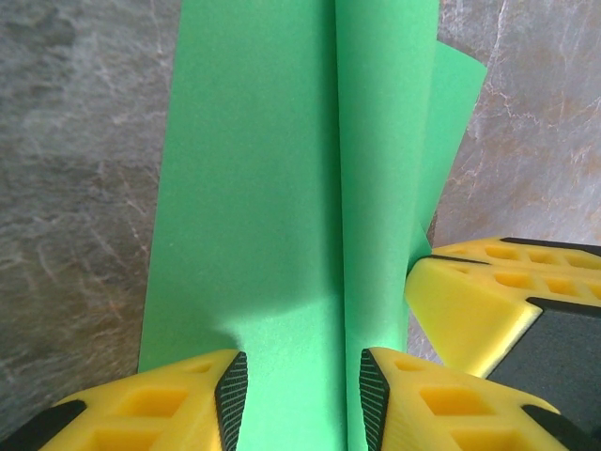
Operator: Which sits in front relative to the camera, the paper @ x=283, y=188 or the surface at x=33, y=105?
Robot: surface at x=33, y=105
Operator: Seen from the camera, which is farther off, the surface at x=451, y=44 or the surface at x=269, y=77?
Robot: surface at x=451, y=44
Operator: So how far away from us is the surface at x=452, y=400 in this picture (inches)?
Robot: 2.8
Operator: whats closer to the camera the surface at x=211, y=59 or the surface at x=400, y=226
Robot: surface at x=211, y=59
Operator: Estimate the true distance between the surface at x=451, y=44 and the paper @ x=283, y=188. Measure in inches.
Robot: 2.5
Operator: I want to know how far the surface at x=278, y=185 is from the camera. Measure in inches.
Robot: 3.1
